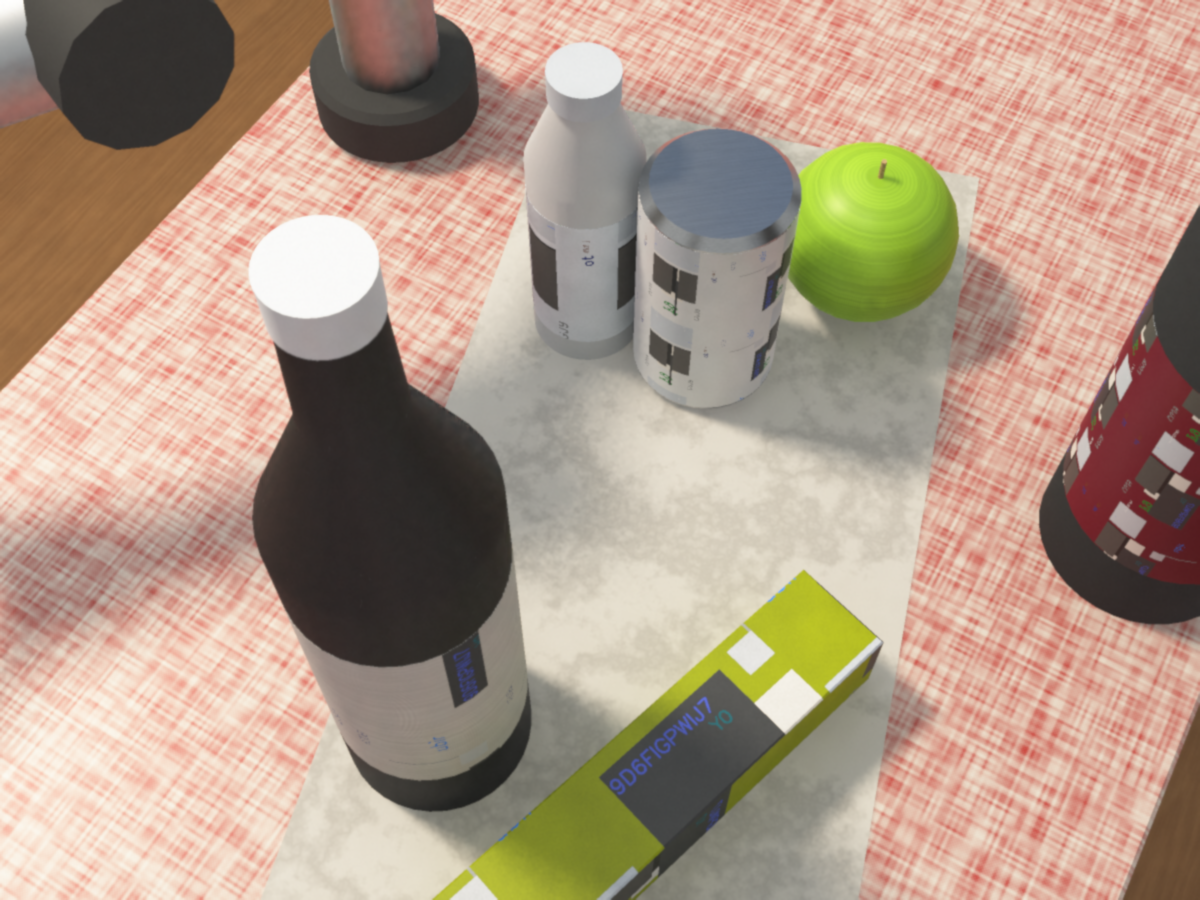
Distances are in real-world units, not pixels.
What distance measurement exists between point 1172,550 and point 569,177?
10.97 inches

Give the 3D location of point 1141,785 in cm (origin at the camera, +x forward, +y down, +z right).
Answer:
(58.1, 13.5, 21.7)

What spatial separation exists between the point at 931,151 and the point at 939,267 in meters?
0.126

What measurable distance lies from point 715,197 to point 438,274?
0.184 m

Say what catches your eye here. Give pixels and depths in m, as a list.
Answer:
- can (712, 264): 0.575 m

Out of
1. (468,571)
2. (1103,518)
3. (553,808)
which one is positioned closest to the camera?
(468,571)

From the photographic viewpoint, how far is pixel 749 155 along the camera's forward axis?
590 millimetres

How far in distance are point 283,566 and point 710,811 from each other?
212 millimetres

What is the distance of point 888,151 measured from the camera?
2.147ft

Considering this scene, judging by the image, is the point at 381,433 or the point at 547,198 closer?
the point at 381,433

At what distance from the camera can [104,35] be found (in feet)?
1.551

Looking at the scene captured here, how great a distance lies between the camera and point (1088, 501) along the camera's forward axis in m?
0.583

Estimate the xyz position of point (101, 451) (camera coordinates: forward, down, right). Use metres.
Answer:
(0.661, 0.001, -0.228)

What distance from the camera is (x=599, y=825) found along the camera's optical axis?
532mm

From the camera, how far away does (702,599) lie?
24.49 inches

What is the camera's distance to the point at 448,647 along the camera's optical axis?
1.465 ft

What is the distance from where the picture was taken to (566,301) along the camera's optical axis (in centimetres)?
64.9

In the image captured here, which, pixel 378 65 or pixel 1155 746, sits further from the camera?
pixel 378 65
